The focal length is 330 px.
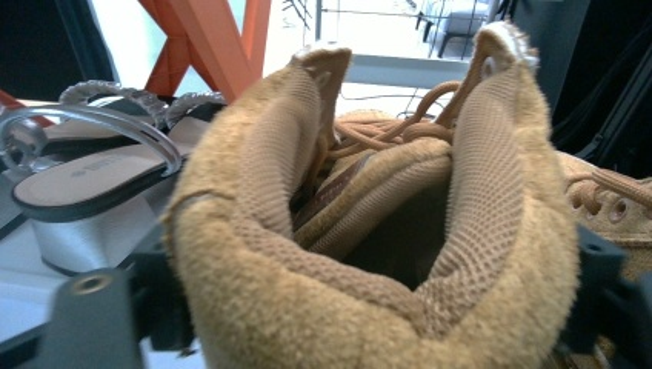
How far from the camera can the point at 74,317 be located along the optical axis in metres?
0.061

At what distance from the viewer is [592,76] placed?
114.0cm

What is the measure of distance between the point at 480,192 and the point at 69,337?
79mm

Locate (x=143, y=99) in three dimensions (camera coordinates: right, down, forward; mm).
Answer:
(-173, -82, 318)

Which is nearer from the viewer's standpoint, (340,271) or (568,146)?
(340,271)

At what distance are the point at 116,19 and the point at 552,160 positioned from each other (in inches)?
75.22

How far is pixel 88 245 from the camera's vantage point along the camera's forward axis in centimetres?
17.5

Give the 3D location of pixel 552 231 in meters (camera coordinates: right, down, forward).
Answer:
(0.042, 0.008, 0.060)

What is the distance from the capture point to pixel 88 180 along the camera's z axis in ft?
0.587

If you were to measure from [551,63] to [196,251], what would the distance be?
160.1 centimetres

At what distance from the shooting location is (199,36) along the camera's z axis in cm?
14.0

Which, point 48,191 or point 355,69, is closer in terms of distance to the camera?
point 48,191

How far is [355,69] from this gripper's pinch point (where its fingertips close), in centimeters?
162.4

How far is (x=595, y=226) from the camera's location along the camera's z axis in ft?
0.392

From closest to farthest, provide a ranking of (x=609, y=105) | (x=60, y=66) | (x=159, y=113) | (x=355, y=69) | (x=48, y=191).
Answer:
(x=48, y=191)
(x=159, y=113)
(x=609, y=105)
(x=60, y=66)
(x=355, y=69)

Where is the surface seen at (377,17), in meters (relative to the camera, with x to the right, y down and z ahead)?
(0.271, -0.857, 1.700)

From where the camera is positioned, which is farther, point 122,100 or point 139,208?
point 122,100

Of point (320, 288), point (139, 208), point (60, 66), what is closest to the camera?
point (320, 288)

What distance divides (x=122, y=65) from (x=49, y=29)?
18.62 inches

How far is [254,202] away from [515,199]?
1.96 inches

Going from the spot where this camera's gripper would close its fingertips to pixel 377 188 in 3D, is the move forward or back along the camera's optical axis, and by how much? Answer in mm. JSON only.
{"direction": "back", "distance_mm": 22}

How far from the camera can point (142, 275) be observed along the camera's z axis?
7.7 centimetres

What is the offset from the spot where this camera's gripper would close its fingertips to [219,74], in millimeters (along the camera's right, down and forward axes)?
(-61, -62, 51)

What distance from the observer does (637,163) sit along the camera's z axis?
1003 mm

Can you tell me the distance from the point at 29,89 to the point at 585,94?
2.021m

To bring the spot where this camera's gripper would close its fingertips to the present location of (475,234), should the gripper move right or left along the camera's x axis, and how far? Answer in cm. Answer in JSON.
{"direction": "right", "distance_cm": 1.9}

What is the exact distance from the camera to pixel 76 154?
259mm
